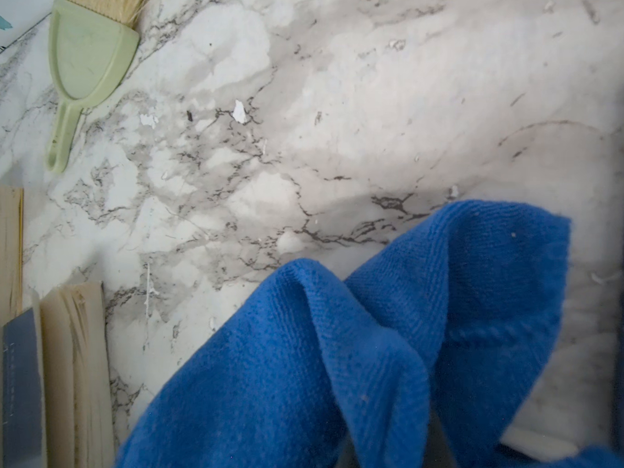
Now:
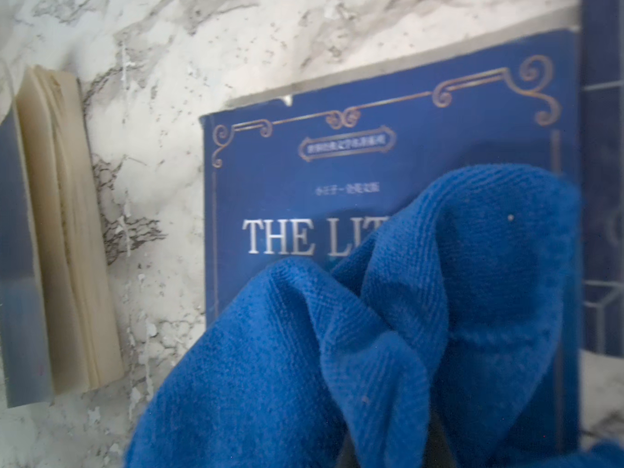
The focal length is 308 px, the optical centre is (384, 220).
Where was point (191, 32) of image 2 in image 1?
[216, 287]
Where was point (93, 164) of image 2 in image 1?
[111, 378]
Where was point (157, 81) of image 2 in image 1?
[179, 321]
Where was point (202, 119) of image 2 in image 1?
hidden
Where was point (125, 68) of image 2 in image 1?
[148, 293]
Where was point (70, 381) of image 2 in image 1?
out of view
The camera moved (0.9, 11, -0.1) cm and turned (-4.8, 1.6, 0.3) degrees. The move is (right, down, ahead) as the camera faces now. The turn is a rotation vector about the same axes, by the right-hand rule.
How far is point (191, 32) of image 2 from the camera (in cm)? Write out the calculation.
Match in image 1: (216, 287)
Lens distortion: small, but non-square pixels can throw off triangulation
Depth ≈ 15.9 cm
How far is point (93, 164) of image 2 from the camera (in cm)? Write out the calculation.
Match in image 1: (111, 378)
Lens distortion: small, but non-square pixels can throw off triangulation
Depth ≈ 19.6 cm
